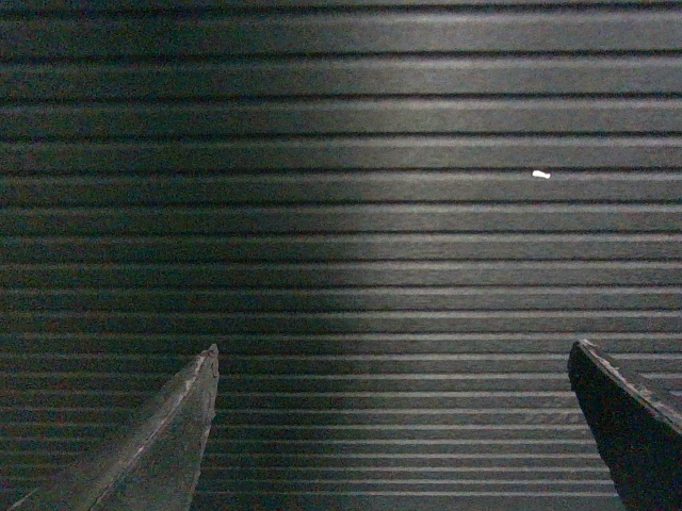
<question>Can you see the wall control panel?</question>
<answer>No.</answer>
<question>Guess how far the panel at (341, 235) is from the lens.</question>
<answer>29.7cm.</answer>
